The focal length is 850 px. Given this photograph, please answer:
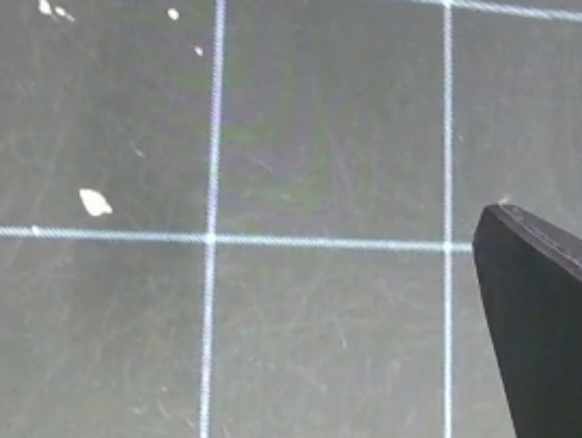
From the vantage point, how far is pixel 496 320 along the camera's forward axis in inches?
5.63

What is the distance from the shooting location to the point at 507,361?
0.139m

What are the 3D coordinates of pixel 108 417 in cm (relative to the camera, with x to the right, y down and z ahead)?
(-6.7, 7.2, 31.7)

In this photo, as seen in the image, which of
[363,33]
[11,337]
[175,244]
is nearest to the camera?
[11,337]

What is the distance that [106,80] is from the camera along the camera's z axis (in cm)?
32.0

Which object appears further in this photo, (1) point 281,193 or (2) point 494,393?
(2) point 494,393

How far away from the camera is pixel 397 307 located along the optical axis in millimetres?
358

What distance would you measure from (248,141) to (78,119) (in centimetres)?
6.8

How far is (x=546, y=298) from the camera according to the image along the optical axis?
12.1cm

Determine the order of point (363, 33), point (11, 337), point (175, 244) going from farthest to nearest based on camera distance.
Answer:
1. point (363, 33)
2. point (175, 244)
3. point (11, 337)

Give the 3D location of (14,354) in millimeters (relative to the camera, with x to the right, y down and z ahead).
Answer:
(-100, 48, 306)

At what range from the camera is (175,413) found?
32.5 cm

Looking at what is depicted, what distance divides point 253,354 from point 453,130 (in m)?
0.129

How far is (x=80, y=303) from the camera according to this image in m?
0.314

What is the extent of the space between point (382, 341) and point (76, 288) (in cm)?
12.6

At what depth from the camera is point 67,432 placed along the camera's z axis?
311 millimetres

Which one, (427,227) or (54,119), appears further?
(427,227)

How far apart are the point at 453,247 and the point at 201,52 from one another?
0.443 feet

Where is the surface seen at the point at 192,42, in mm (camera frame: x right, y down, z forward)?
(-39, -71, 332)

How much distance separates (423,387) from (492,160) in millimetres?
102

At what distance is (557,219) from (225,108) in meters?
0.160

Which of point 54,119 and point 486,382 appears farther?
point 486,382

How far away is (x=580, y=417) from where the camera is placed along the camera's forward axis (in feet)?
0.366
